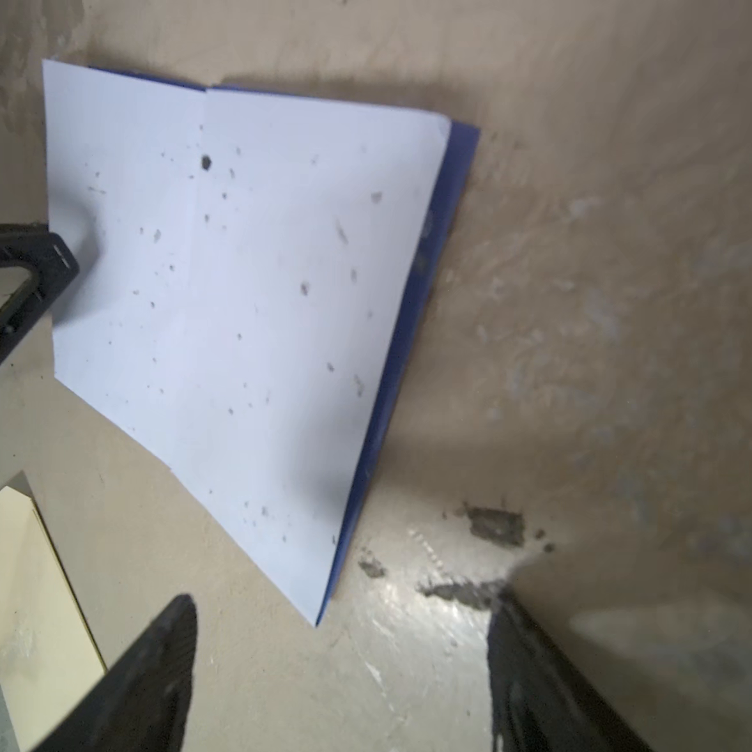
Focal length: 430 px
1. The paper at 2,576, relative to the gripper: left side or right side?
Left for the paper at 2,576.
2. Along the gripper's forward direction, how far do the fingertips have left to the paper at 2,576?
The paper at 2,576: 0.159 metres.
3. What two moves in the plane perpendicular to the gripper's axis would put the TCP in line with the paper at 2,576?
You'd move 0.253 metres to the left and 0.175 metres down.
